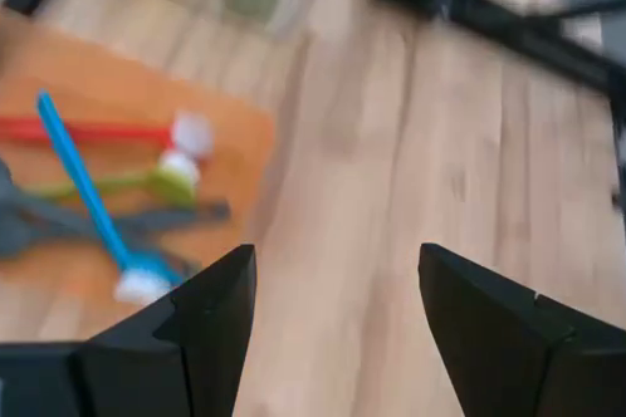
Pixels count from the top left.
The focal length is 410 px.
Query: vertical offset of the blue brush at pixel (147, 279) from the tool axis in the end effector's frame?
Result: down 103 millimetres
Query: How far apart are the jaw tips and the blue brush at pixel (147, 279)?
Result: 227 millimetres
